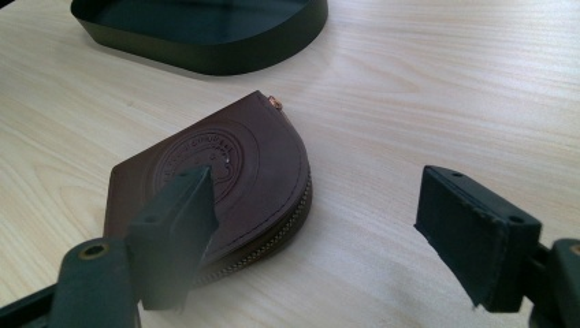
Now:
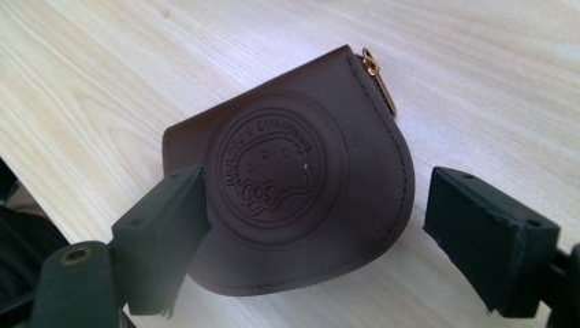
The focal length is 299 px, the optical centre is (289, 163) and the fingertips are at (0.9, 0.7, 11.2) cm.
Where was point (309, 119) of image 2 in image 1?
[231, 132]
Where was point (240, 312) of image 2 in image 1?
out of view
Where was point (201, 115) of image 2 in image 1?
[148, 148]
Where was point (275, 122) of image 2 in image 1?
[206, 138]
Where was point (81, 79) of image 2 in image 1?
[42, 154]
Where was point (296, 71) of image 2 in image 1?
[223, 108]
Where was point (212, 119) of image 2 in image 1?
[156, 148]
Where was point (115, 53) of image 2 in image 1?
[81, 133]
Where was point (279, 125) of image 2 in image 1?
[209, 139]
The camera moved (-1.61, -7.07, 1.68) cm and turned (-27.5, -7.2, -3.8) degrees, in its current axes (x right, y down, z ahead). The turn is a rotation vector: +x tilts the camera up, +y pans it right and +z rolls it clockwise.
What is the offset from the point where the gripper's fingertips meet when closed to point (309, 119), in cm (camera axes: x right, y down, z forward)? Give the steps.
In image 1: (231, 132)
Lens distortion: small
Without the rotation = (231, 132) rotated by (27.5, 7.2, 3.8) degrees = (271, -36)
Disparity in y = -36 − 119 = -155 px
Pixels from centre = -36 − 163 = -199 px
Depth = (focal length × move down − pixels from centre × move ahead) ÷ disparity = (299 × (-7.07) − (-199) × 1.68) ÷ (-155) = (-2113.93 − (-334.32)) ÷ (-155) = -1779.61 ÷ (-155) = 11.5 cm
Right of the camera = (x − centre x) × depth ÷ focal length = (309 − 289) × 11.5 ÷ 299 = 0.8 cm
Down from the camera = (y − centre y) × depth ÷ focal length = (119 − 163) × 11.5 ÷ 299 = -1.7 cm
Offset = (right, down, depth) − fingertips = (0.8, -1.7, 11.5) − (0.9, 0.7, 11.2) = (-0.1, -2.4, 0.3) cm
Between the fingers? no
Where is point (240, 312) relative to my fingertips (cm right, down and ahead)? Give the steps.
In image 1: out of view, so can't triangulate
Depth ≈ 14.6 cm
Right of the camera = (x − centre x) × depth ÷ focal length = (240 − 289) × 14.6 ÷ 299 = -2.4 cm
Down from the camera = (y − centre y) × depth ÷ focal length = (312 − 163) × 14.6 ÷ 299 = 7.3 cm
Offset = (right, down, depth) − fingertips = (-2.4, 7.3, 14.6) − (0.9, 0.7, 11.2) = (-3.3, 6.6, 3.4) cm
Between the fingers? no
